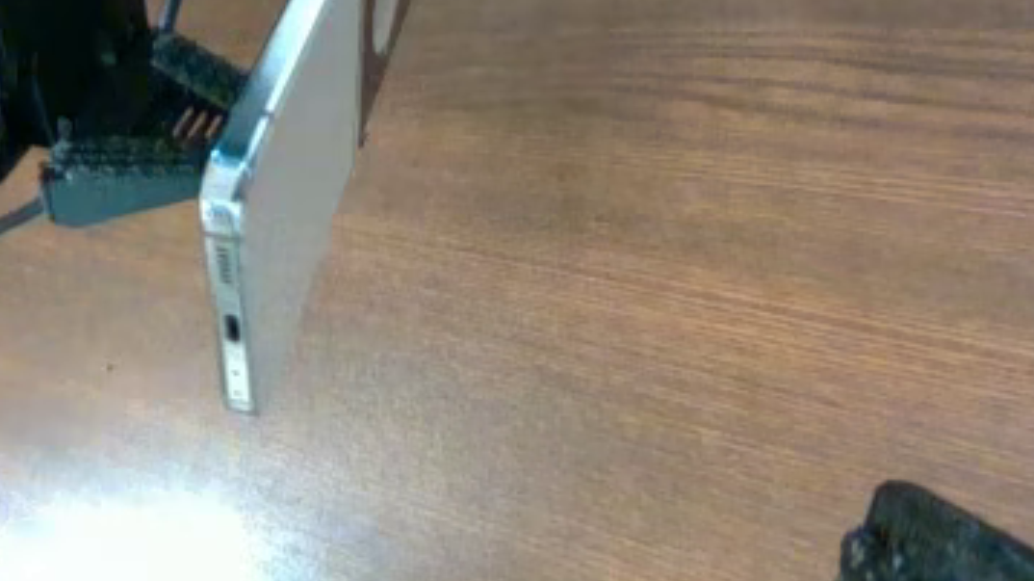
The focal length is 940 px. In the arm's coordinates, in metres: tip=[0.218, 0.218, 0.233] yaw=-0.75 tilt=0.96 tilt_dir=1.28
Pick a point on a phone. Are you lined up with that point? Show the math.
Phone: at (281, 166)
Spot straight below the gripper: (845, 552)
Offset right in the image ≈ -0.049 m
Offset up in the image ≈ 0.061 m
Image right, in the arm's axes = (cos(yaw), sin(yaw)) = (cos(-0.75), sin(-0.75)) = (0.732, -0.682)
Image up, in the arm's axes = (-sin(yaw), cos(yaw)) = (0.682, 0.732)
Move = offset right × image right + offset up × image up = -0.049 × (0.732, -0.682) + 0.061 × (0.682, 0.732) = (0.006, 0.078) m
New position = tip + move = (0.218, 0.218) + (0.006, 0.078) = (0.224, 0.296) m
Distance to move = √(0.006² + 0.078²) = 0.078 m
Lined up (within 0.02 m)? 0.078 ≥ 0.02, so no
